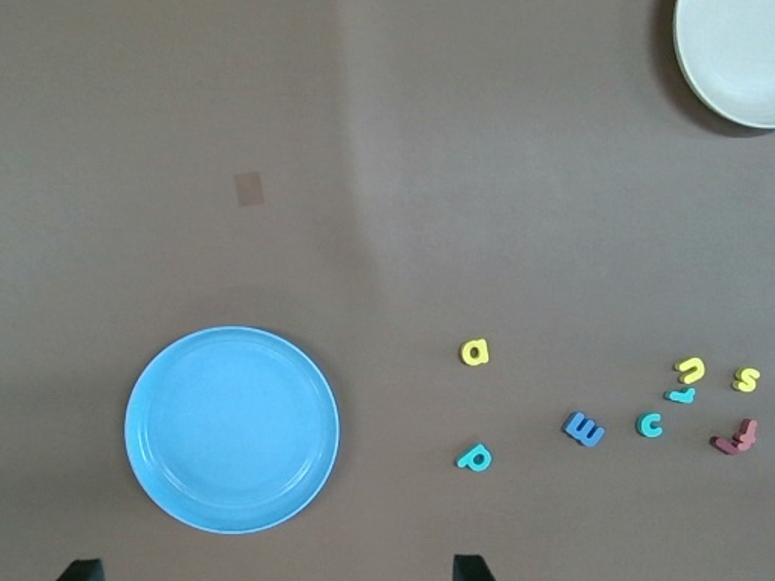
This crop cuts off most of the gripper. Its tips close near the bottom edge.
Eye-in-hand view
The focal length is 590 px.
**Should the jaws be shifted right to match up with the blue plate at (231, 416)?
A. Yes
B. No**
B. No

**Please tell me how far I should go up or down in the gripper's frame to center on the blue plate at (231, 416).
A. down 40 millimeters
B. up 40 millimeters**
A. down 40 millimeters

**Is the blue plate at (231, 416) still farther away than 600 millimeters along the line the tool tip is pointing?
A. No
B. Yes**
A. No

